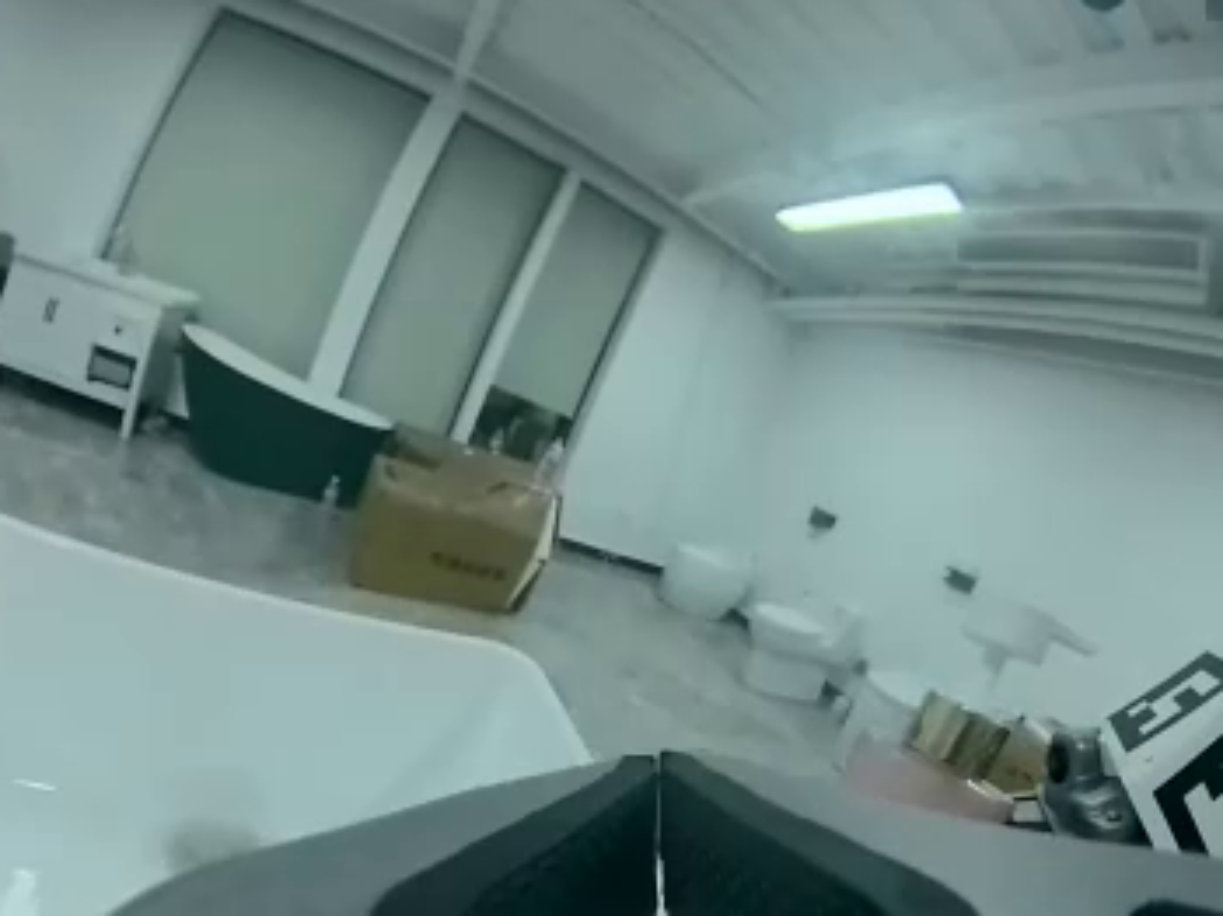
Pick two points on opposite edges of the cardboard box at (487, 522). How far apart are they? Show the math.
Actual size ≈ 89.1 cm
Edge pixels: (361, 504), (558, 533)
Size in pixels = √((558 − 361)² + (533 − 504)²) = 199 px
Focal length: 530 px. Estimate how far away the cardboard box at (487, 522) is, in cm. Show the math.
Distance from the camera = focal length × actual size / size in pixels = 530 × 89.1 / 199 = 237.3 cm
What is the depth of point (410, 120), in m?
3.008
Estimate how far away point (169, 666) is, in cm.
69.5
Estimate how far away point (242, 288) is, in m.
2.838
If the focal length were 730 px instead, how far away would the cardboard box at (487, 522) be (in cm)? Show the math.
Distance from the camera = focal length × actual size / size in pixels = 730 × 89.1 / 199 = 326.8 cm
